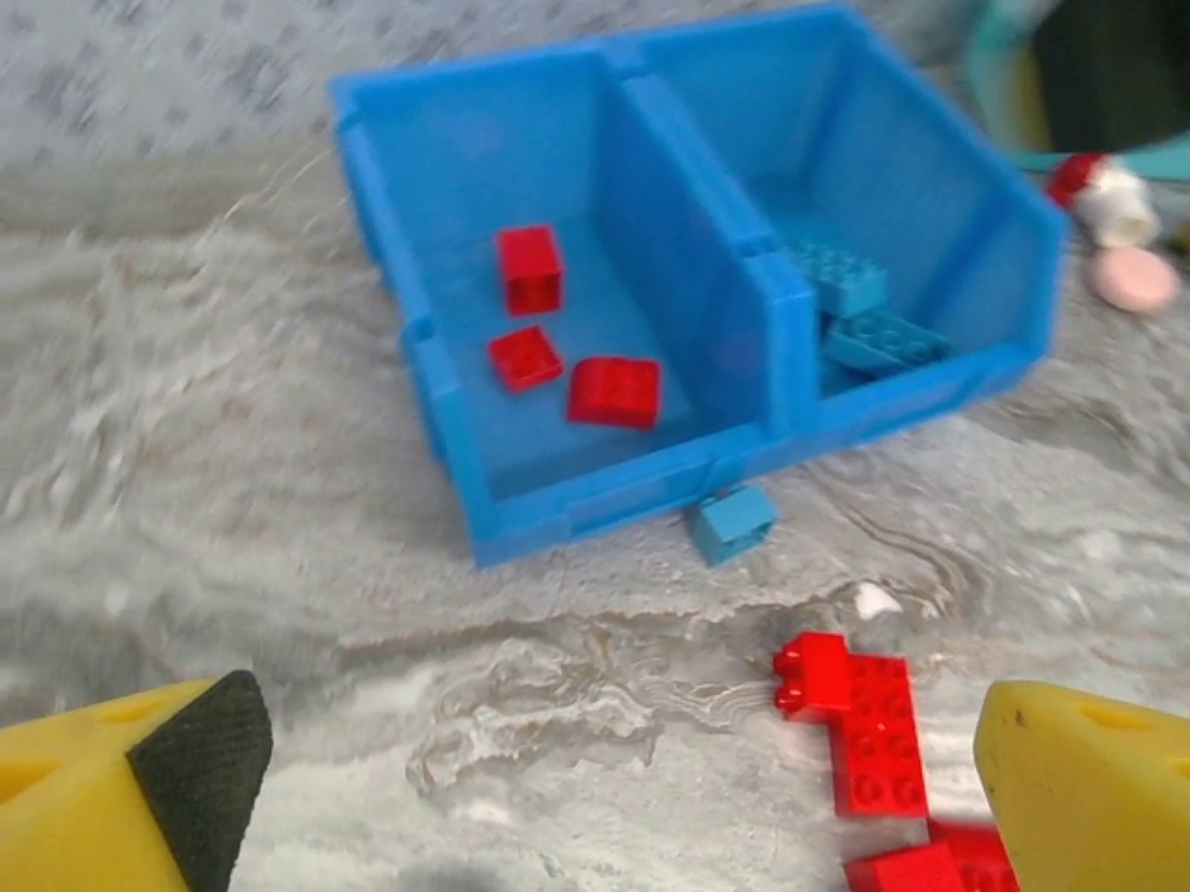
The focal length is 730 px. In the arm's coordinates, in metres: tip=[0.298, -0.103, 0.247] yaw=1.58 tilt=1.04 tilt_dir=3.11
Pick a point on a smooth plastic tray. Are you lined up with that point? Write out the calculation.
Smooth plastic tray: pixel (465, 149)
Spot straight below the gripper: (570, 862)
Offset right in the picture ≈ -0.070 m
Offset up in the picture ≈ 0.338 m
Picture right, in the arm's axes = (cos(yaw), sin(yaw)) = (cos(1.58), sin(1.58)) = (-0.009, 1.000)
Picture up, in the arm's axes = (-sin(yaw), cos(yaw)) = (-1.000, -0.009)
Move = offset right * picture right + offset up * picture up = -0.070 * (-0.009, 1.000) + 0.338 * (-1.000, -0.009) = (-0.337, -0.073) m
Goal = tip + move = (0.298, -0.103) + (-0.337, -0.073) = (-0.039, -0.176) m
Length of the move = sqrt((-0.337)^2 + (-0.073)^2) = 0.345 m
Lined up (within 0.02 m)? 0.345 >= 0.02, so no
